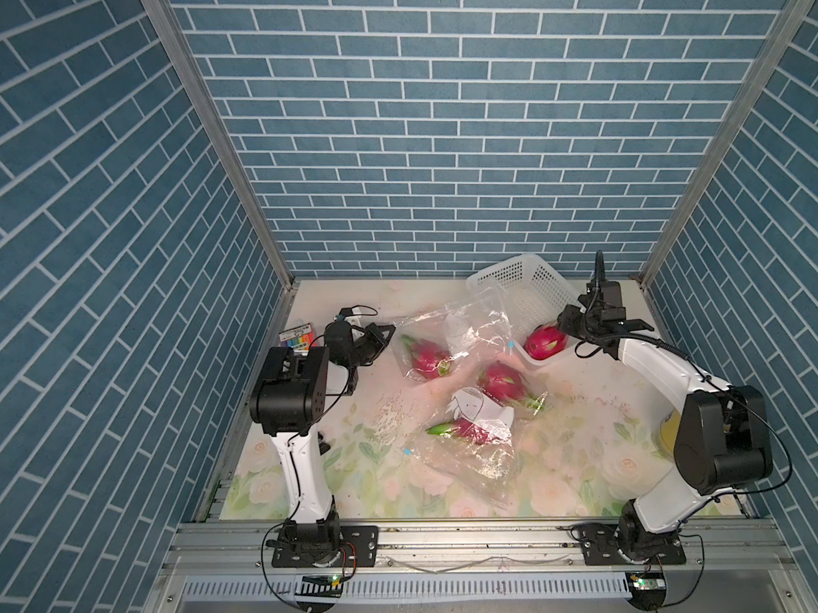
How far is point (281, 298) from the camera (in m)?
1.24
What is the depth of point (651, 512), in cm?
62.9
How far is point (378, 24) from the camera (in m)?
0.73
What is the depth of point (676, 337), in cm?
113.3
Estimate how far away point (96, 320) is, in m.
0.59
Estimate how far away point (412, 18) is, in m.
0.73
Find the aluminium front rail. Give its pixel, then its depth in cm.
(532, 568), 73.4 cm
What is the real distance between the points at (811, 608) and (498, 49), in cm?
123.8
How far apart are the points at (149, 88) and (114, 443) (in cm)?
63.9
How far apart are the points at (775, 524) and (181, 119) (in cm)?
150.6
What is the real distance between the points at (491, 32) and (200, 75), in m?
0.62
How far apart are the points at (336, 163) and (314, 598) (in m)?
0.96
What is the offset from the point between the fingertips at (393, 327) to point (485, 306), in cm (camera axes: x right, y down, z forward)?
25.1, -5.7, 0.8
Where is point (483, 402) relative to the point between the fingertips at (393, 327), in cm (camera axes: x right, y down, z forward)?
23.2, 16.7, -16.0
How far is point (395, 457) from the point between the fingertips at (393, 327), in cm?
33.5
